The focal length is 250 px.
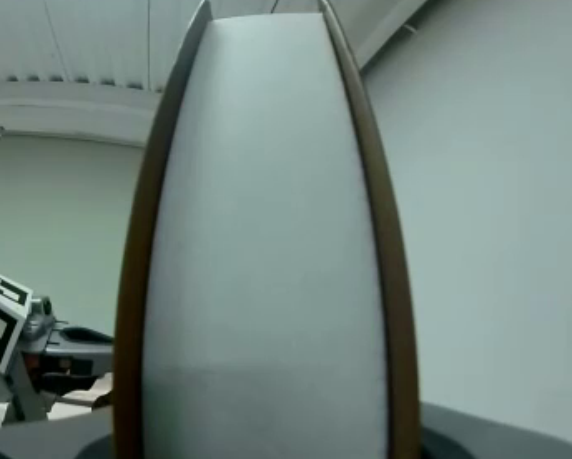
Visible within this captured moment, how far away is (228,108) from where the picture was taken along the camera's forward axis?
70 mm

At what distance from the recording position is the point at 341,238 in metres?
0.057

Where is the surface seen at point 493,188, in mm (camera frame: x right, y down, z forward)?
(682, -152, 712)

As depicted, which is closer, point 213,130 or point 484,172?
point 213,130

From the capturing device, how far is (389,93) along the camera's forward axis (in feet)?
4.168

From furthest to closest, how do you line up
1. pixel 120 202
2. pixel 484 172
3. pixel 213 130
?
pixel 120 202
pixel 484 172
pixel 213 130

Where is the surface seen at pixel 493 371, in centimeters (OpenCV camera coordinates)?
(63.6, 40.3, 56.5)

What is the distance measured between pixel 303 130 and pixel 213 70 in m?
0.039

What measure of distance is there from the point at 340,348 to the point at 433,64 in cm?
141.6

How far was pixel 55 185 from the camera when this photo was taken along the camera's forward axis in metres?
1.494

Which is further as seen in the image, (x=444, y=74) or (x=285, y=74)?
(x=444, y=74)

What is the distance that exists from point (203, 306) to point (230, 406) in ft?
0.076

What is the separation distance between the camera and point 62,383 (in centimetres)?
19.4

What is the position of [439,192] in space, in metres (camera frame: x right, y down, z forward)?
(0.602, -0.158, 0.917)

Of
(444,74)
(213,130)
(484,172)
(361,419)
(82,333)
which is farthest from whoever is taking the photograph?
(444,74)

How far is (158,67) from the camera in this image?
61.30 inches

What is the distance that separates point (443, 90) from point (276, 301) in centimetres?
128.6

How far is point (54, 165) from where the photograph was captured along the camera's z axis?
152.5 centimetres

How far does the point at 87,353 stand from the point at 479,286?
0.977 meters

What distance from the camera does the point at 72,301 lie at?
1333 millimetres

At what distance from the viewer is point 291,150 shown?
65mm

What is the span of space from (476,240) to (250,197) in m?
0.940

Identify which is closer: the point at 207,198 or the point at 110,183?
the point at 207,198
